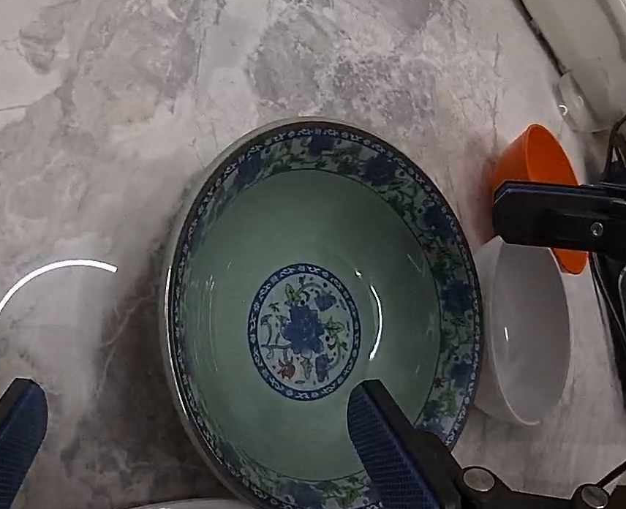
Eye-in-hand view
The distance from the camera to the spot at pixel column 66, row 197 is fifteen centimetres.
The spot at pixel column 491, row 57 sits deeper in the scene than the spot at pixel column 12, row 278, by twenty-six centimetres.
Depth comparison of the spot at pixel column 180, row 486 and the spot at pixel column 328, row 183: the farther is the spot at pixel column 328, row 183.
